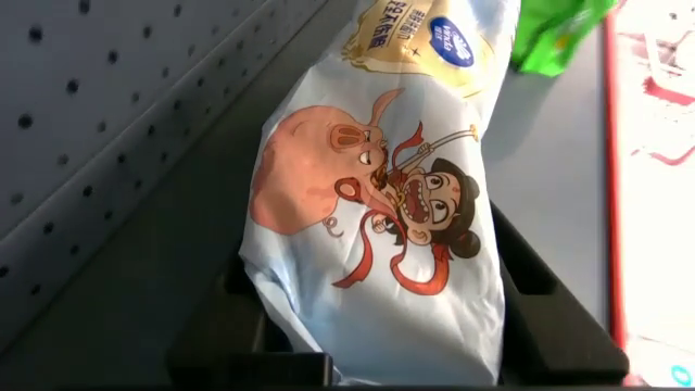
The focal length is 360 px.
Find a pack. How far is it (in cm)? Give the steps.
Location: (392, 206)
Edges: (252, 183), (486, 195)
Apparent span = √((486 − 252)² + (195 − 183)²) = 234 px
Real span ≈ 6.8 cm
Depth = focal length × real span ÷ apparent span = 360 × 6.8 ÷ 234 = 10.5 cm
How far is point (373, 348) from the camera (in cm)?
8.6
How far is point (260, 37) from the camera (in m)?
0.302
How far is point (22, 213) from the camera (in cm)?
17.0
